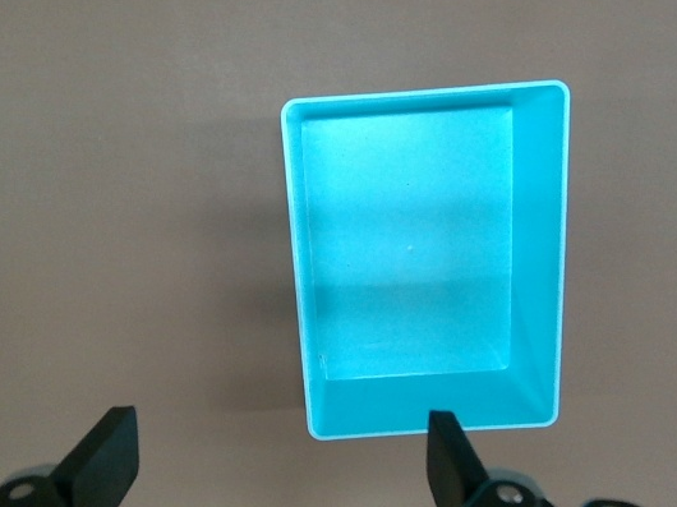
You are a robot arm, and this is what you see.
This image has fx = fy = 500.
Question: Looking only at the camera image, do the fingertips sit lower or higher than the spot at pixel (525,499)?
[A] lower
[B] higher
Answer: B

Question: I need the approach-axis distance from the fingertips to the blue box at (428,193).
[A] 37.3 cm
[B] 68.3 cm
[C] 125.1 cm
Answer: A

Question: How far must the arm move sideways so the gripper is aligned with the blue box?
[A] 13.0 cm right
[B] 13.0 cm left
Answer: A

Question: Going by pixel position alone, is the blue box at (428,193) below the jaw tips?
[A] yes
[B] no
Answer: B

